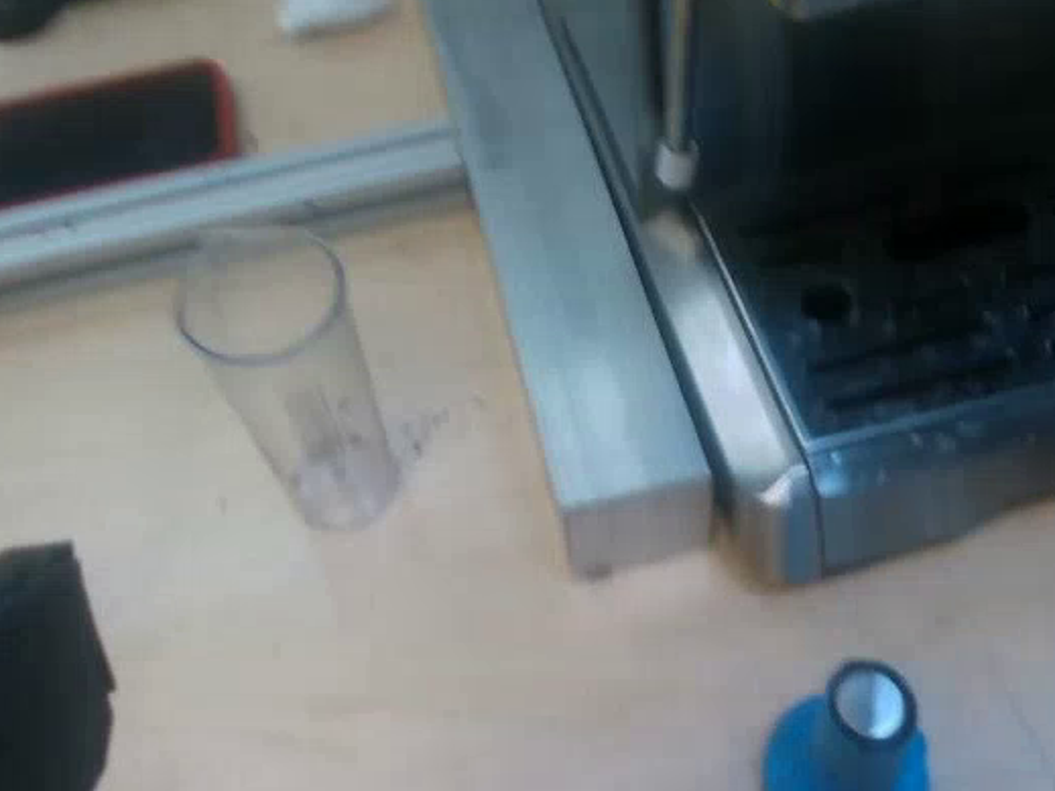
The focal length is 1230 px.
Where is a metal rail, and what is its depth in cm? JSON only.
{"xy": [535, 222], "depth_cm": 46.5}
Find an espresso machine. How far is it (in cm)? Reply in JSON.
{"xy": [938, 324], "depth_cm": 41.7}
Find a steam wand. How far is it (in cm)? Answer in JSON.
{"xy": [671, 39], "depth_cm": 38.9}
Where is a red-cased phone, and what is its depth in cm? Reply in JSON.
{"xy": [70, 143], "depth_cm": 55.8}
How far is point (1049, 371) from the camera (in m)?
0.403
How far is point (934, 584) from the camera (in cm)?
42.3
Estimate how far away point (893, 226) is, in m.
0.444
